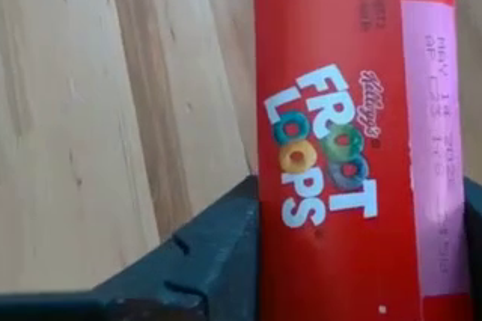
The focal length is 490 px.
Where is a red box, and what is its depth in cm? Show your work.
Position in the image: (362, 282)
Edge pixels: (260, 160), (460, 158)
Size in pixels = sqrt((460 - 260)^2 + (160 - 158)^2) = 200 px
Real size: about 3.7 cm
Distance from the camera = focal length * real size / size in pixels = 490 * 3.7 / 200 = 9.1 cm
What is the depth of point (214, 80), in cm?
22.1
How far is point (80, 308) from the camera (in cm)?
3.5
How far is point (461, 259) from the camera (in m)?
0.089
